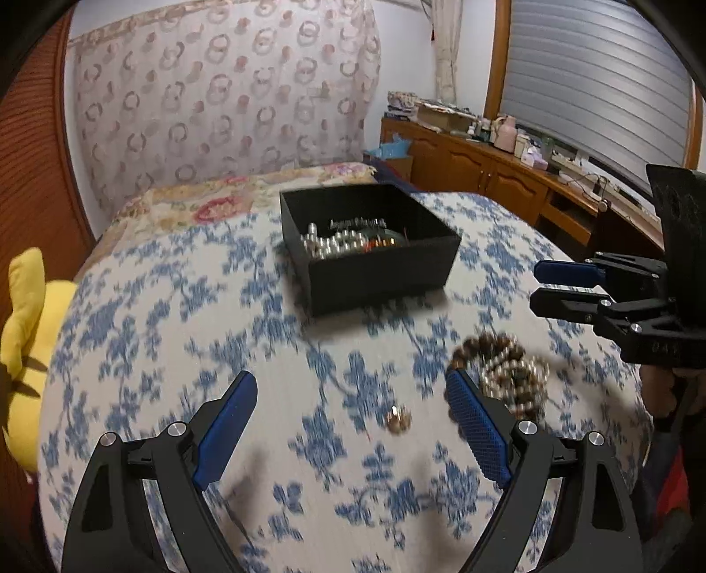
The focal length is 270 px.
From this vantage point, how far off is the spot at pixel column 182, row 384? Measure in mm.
154 mm, roughly.
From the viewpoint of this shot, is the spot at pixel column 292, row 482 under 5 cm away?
No
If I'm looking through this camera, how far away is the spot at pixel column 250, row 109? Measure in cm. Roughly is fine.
I'd say 146 cm.
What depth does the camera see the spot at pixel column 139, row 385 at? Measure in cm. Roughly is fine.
Around 15 cm.
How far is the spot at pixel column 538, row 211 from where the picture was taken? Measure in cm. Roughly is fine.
That's 107 cm.
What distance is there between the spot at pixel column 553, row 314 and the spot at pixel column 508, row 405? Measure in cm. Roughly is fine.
About 7 cm.
